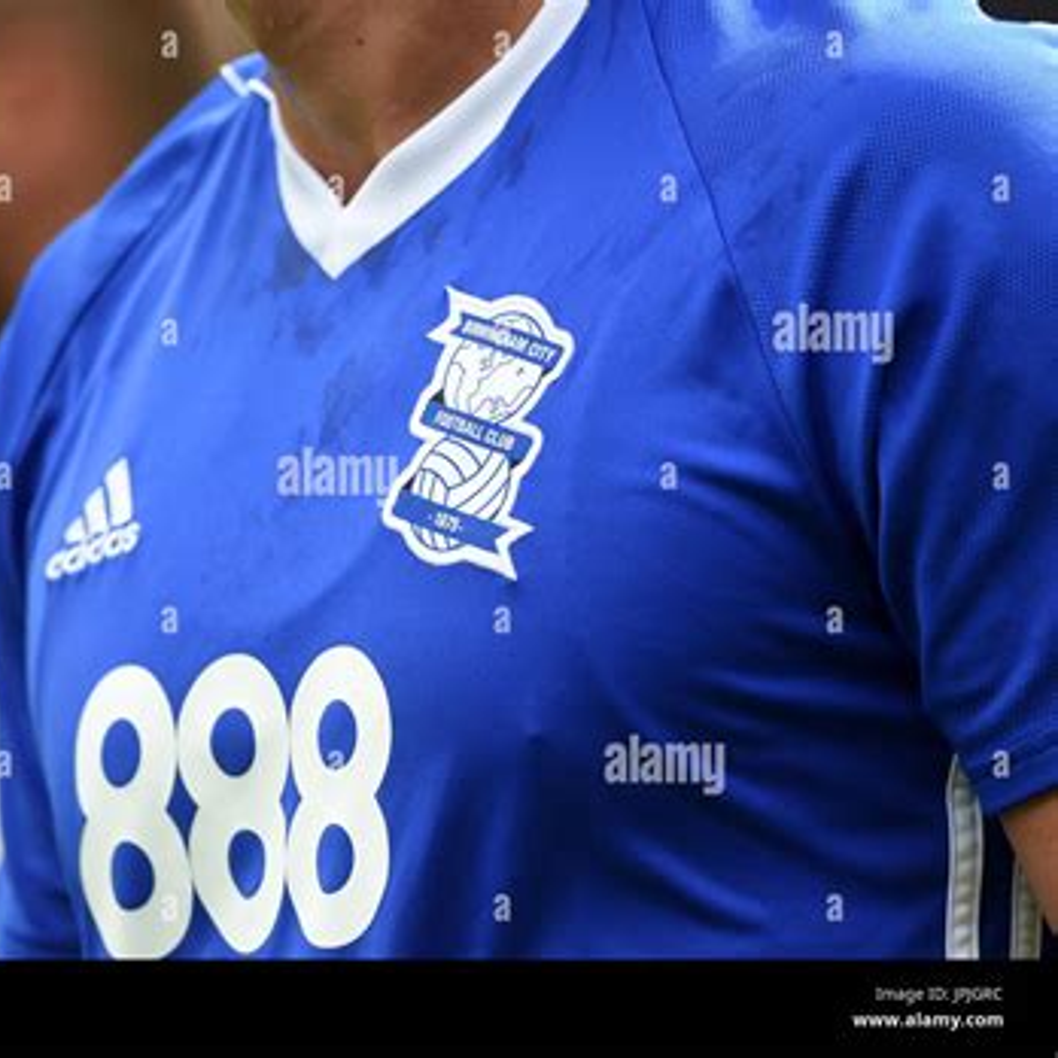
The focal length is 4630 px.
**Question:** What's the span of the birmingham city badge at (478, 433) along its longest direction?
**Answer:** Approx. 0.09 metres.

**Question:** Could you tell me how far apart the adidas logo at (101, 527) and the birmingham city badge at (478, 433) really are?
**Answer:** Approx. 0.19 metres.

